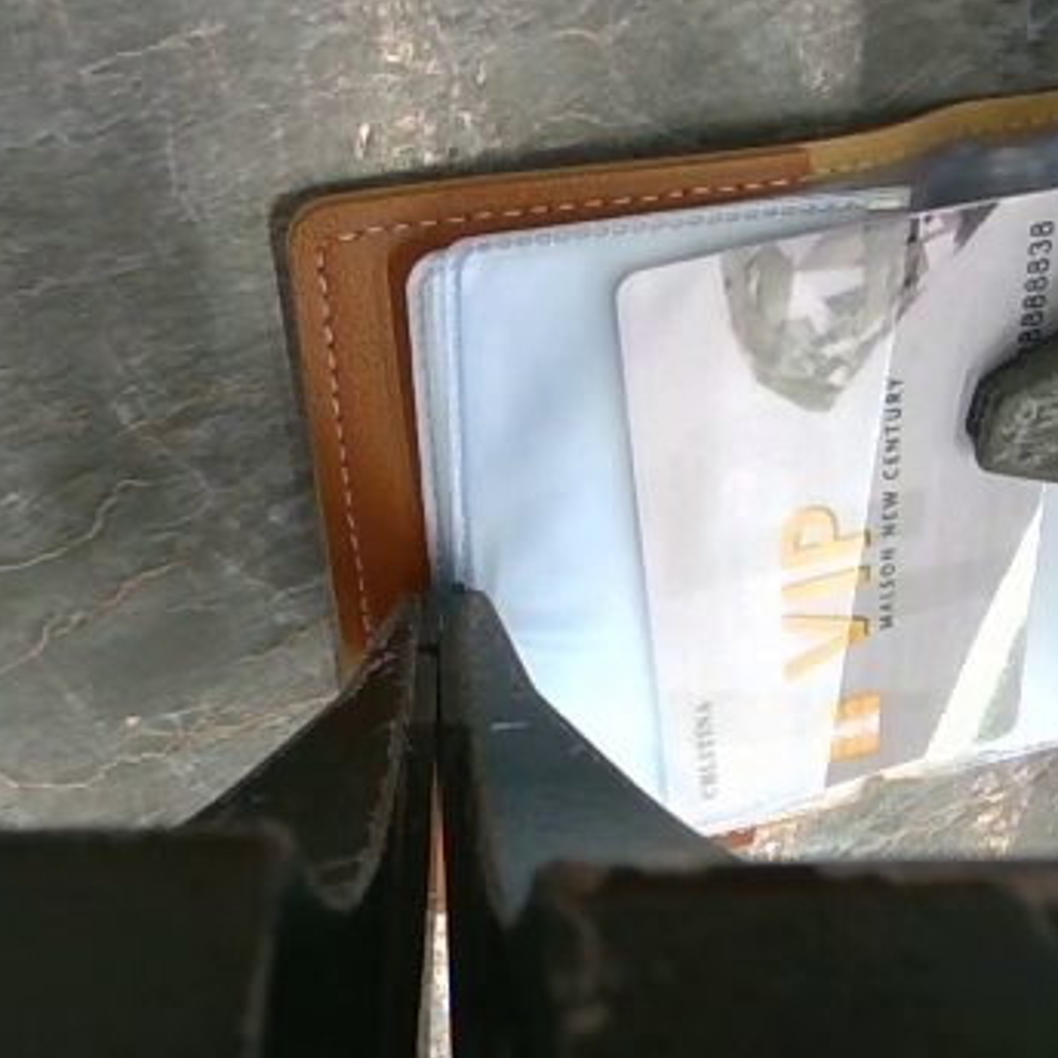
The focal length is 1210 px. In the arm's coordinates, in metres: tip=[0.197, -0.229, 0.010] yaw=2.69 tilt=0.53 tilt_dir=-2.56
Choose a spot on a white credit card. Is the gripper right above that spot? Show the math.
White credit card: at (838, 561)
Where the gripper would land: (427, 609)
Gap right in the image ≈ 0.053 m
Gap up in the image ≈ 0.002 m
Image right, in the arm's axes = (cos(yaw), sin(yaw)) = (cos(2.69), sin(2.69)) = (-0.900, 0.436)
Image up, in the arm's axes = (-sin(yaw), cos(yaw)) = (-0.436, -0.900)
Move = gap right * image right + gap up * image up = 0.053 * (-0.900, 0.436) + 0.002 * (-0.436, -0.900) = (-0.049, 0.021) m
New position = tip + move = (0.197, -0.229) + (-0.049, 0.021) = (0.148, -0.208) m
Distance to move = sqrt((-0.049)^2 + 0.021^2) = 0.053 m
Lined up (within 0.02 m)? 0.053 >= 0.02, so no
